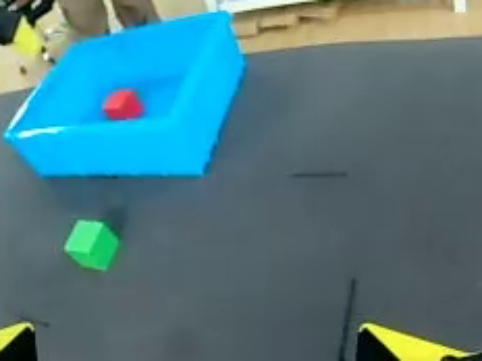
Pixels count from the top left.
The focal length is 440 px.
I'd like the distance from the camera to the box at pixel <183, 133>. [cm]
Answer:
about 36.2 cm
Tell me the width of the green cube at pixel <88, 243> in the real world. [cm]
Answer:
about 4.5 cm
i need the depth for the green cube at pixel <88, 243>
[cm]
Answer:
about 35.2 cm
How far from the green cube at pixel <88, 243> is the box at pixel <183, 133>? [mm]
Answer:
about 121 mm
